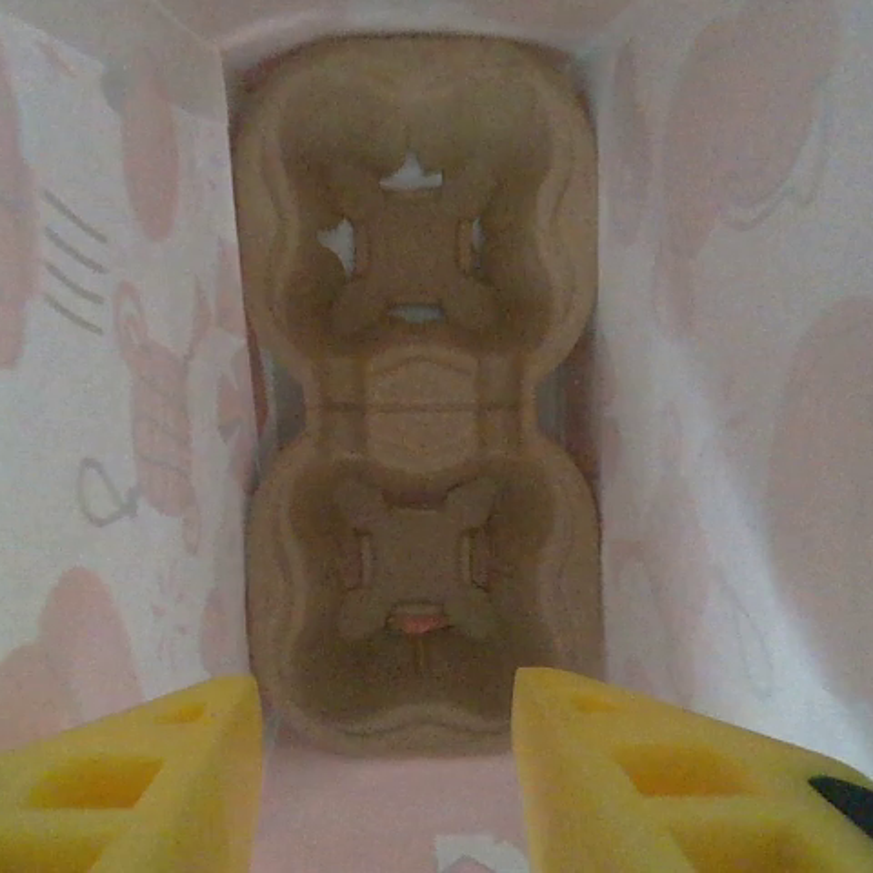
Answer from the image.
Q: Determine if the end effector, advanced 31 centimeters along its pointing direction, would still be short of the brown pulp cup carrier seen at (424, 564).
(A) Yes (B) No
A: B
Q: Give the horizontal offset in the image from the fingertips to the brown pulp cup carrier.
A: 1.5 centimeters right.
